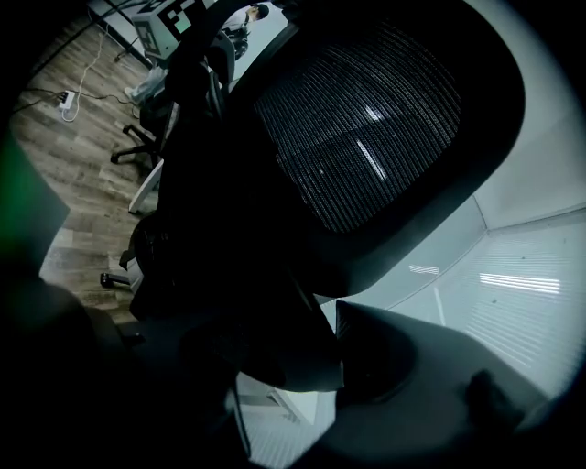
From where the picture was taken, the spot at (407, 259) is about 0.750 m away.
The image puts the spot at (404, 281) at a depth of 0.732 m.
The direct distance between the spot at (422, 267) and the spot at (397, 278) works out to 0.206 m.
